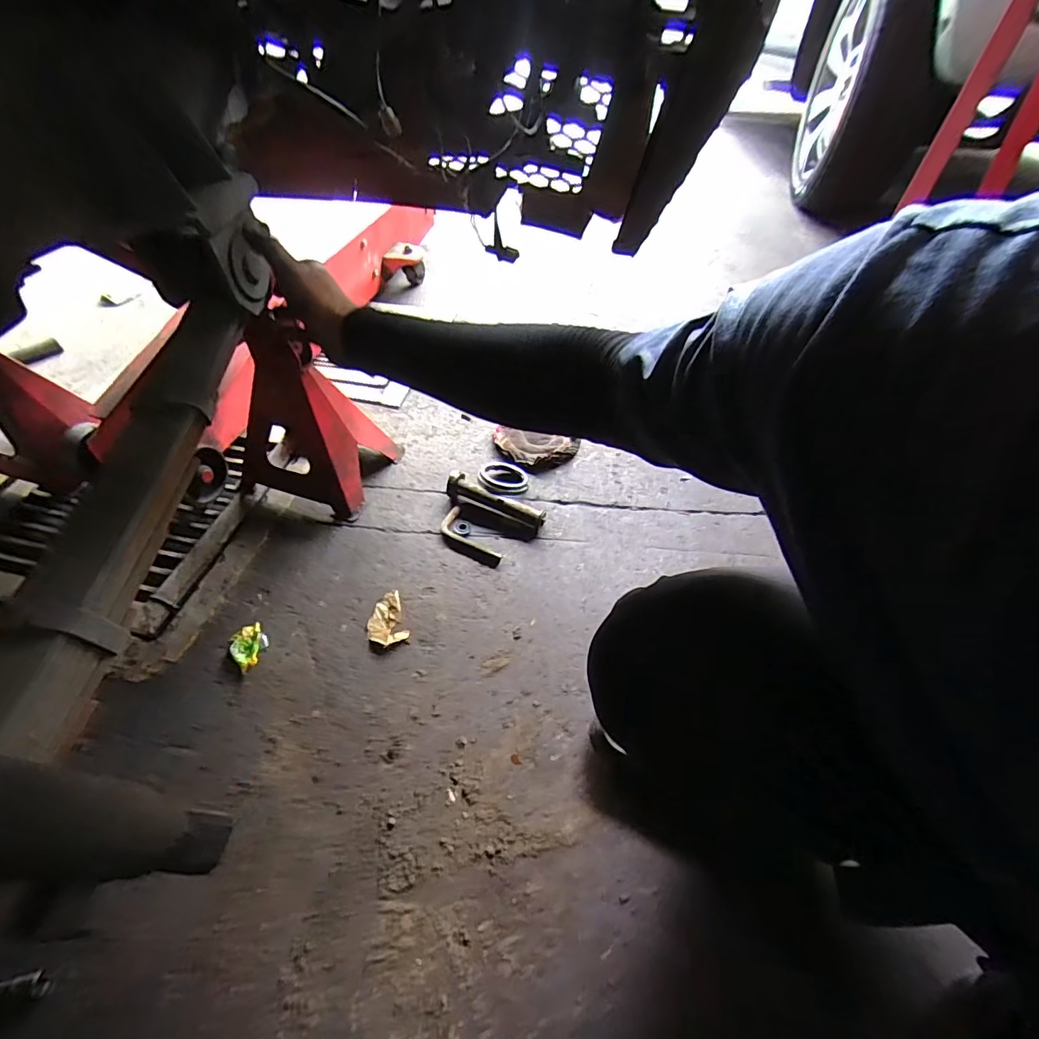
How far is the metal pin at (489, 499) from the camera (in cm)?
92.2
